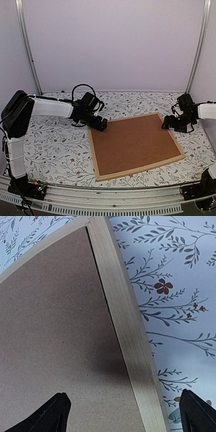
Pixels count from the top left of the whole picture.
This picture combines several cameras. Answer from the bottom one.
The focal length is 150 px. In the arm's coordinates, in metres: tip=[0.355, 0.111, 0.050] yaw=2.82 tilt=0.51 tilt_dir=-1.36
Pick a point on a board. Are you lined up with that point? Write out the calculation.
Board: pixel (44, 328)
Where the gripper would land: (132, 386)
Gap right in the image ≈ -0.090 m
Gap up in the image ≈ 0.048 m
Image right, in the arm's axes = (cos(yaw), sin(yaw)) = (cos(2.82), sin(2.82)) = (-0.949, 0.316)
Image up, in the arm's axes = (-sin(yaw), cos(yaw)) = (-0.316, -0.949)
Move = gap right * image right + gap up * image up = -0.090 * (-0.949, 0.316) + 0.048 * (-0.316, -0.949) = (0.070, -0.074) m
New position = tip + move = (0.355, 0.111) + (0.070, -0.074) = (0.425, 0.037) m
Distance to move = sqrt(0.070^2 + (-0.074)^2) = 0.102 m
Lined up (within 0.02 m)? 0.102 >= 0.02, so no
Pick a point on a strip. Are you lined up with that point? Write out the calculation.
Strip: pixel (124, 328)
Where the gripper would land: (132, 386)
Gap right in the image ≈ -0.005 m
Gap up in the image ≈ 0.048 m
Image right, in the arm's axes = (cos(yaw), sin(yaw)) = (cos(2.82), sin(2.82)) = (-0.949, 0.316)
Image up, in the arm's axes = (-sin(yaw), cos(yaw)) = (-0.316, -0.949)
Move = gap right * image right + gap up * image up = -0.005 * (-0.949, 0.316) + 0.048 * (-0.316, -0.949) = (-0.010, -0.047) m
New position = tip + move = (0.355, 0.111) + (-0.010, -0.047) = (0.345, 0.064) m
Distance to move = sqrt((-0.010)^2 + (-0.047)^2) = 0.048 m
Lined up (within 0.02 m)? 0.048 >= 0.02, so no
